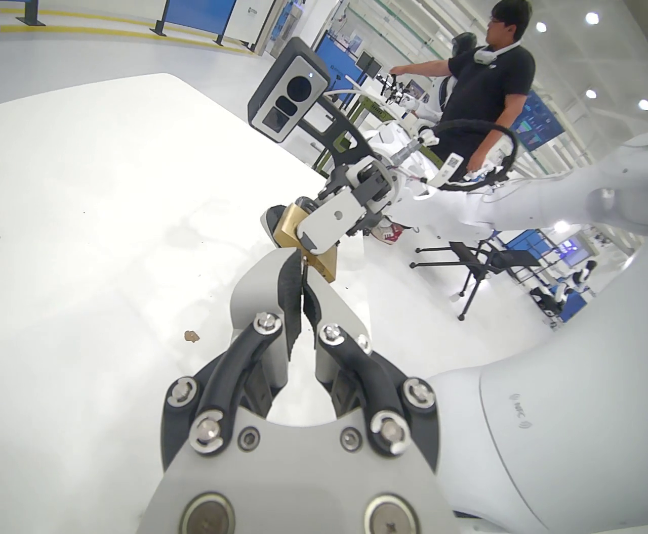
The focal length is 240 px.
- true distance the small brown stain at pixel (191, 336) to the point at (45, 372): 11cm
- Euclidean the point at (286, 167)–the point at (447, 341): 192cm
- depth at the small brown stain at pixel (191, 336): 23cm
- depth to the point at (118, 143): 33cm
